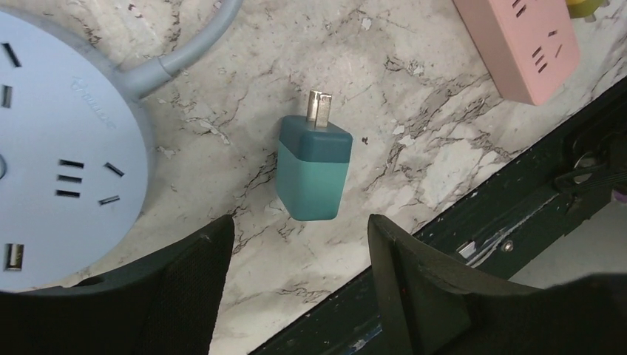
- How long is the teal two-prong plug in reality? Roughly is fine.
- 0.06 m.
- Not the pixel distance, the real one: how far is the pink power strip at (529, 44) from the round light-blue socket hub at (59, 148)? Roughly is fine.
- 0.24 m.
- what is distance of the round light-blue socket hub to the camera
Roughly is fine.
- 0.12 m.
